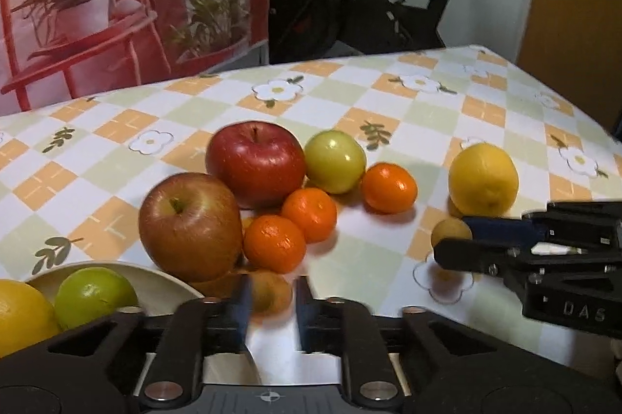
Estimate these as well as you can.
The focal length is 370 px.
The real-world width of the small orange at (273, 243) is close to 4.0 centimetres.
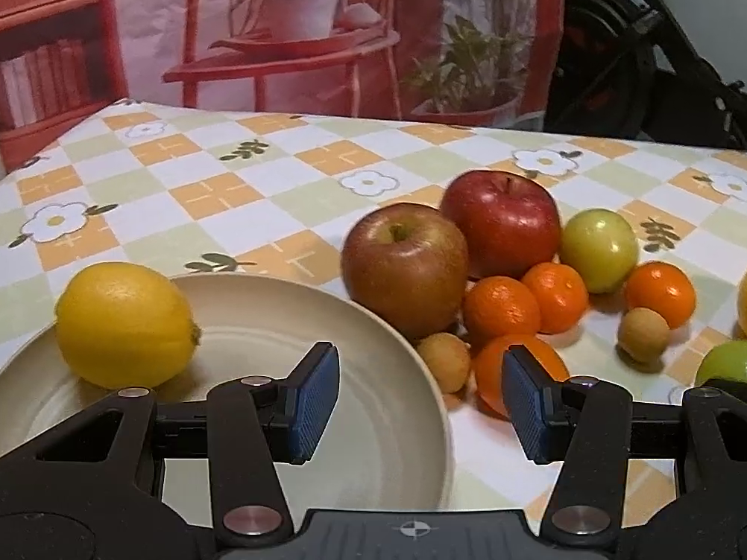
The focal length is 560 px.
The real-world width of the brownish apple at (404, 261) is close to 6.4 centimetres.
